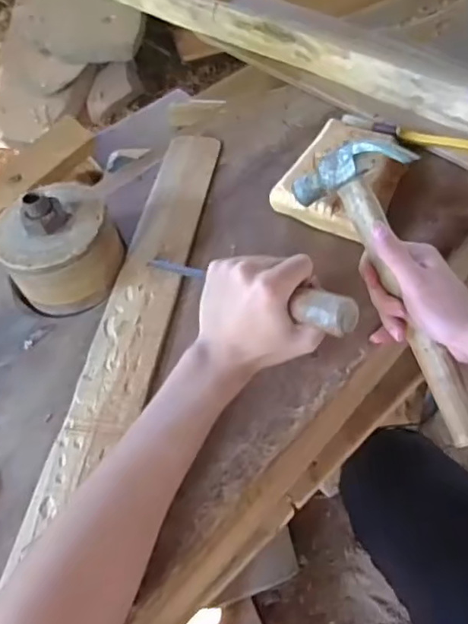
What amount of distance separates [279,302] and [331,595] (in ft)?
2.84

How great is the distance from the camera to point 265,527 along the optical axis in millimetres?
564

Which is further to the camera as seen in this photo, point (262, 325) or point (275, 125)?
point (275, 125)

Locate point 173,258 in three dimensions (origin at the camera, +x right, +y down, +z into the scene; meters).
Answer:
(-0.057, -0.057, 0.594)

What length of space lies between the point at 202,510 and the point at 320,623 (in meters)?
0.76

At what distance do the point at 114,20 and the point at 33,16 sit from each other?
0.28m

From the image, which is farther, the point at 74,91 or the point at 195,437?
the point at 74,91

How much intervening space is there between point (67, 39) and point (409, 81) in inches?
53.09

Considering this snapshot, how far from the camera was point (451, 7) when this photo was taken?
177.1cm

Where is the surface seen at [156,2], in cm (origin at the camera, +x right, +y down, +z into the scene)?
(-11.4, -45.0, 80.8)

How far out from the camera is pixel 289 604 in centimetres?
113.1

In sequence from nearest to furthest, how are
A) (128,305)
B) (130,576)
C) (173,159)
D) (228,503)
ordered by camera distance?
(130,576)
(228,503)
(128,305)
(173,159)

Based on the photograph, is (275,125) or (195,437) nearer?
(195,437)

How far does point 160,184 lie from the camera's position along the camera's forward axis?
65.0 cm

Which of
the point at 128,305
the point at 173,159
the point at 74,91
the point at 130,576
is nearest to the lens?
the point at 130,576

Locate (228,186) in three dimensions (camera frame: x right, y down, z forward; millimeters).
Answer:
(-5, -143, 647)

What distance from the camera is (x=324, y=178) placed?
1.649 feet

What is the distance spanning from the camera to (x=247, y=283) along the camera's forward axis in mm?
455

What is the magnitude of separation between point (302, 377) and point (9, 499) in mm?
245

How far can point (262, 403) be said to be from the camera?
508 mm

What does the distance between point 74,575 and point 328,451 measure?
0.27 meters

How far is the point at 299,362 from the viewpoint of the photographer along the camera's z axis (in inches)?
20.66

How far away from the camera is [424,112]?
0.64m
